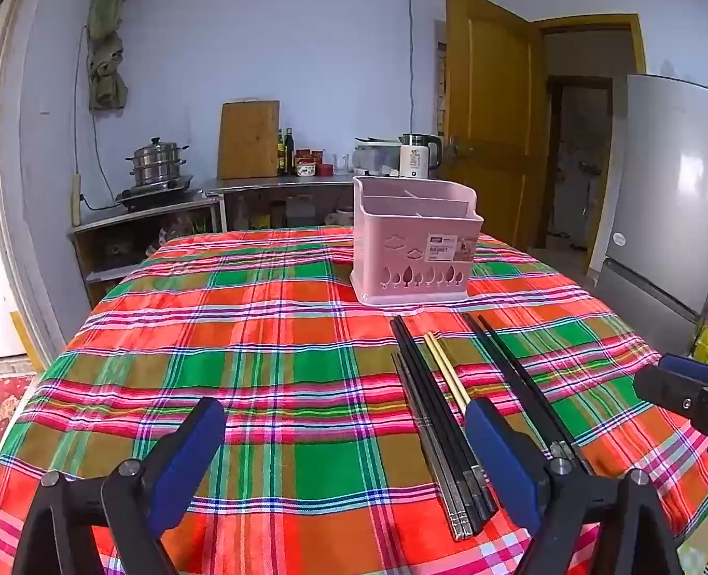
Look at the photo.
Estimate the distance between the camera and the spot at pixel (217,267). Give it in mm.
454 millimetres
Estimate depth: the spot at pixel (400,422). Give it in mm.
220 millimetres
Relative to the camera, is the spot at pixel (245,204) farther off than the spot at pixel (185,398)?
yes
So how far away from us is the spot at pixel (316,514) in this picture (mm)?
149 millimetres
